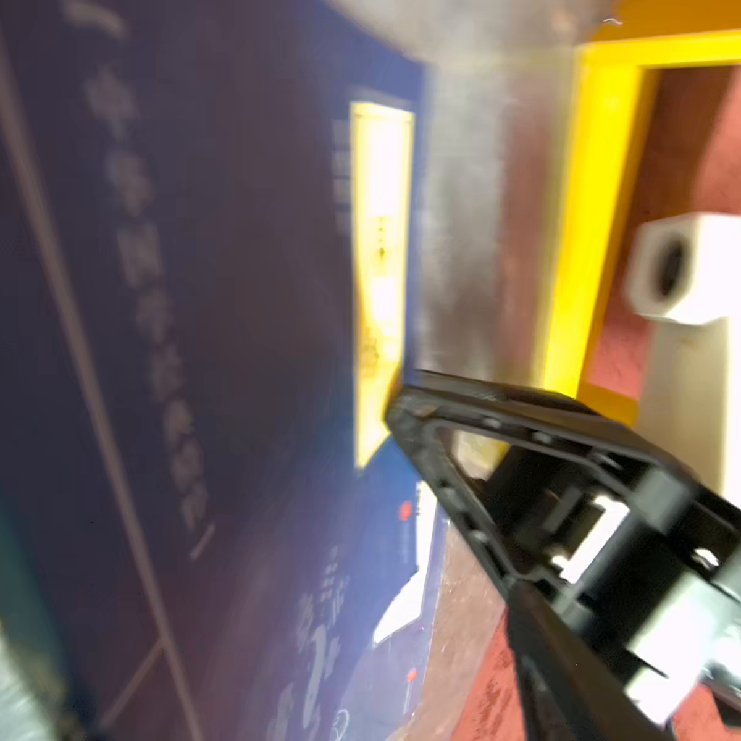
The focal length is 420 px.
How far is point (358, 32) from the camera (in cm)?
10.2
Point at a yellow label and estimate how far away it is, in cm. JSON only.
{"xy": [380, 127], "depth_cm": 11.9}
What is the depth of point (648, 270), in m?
0.156
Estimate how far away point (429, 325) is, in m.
0.185
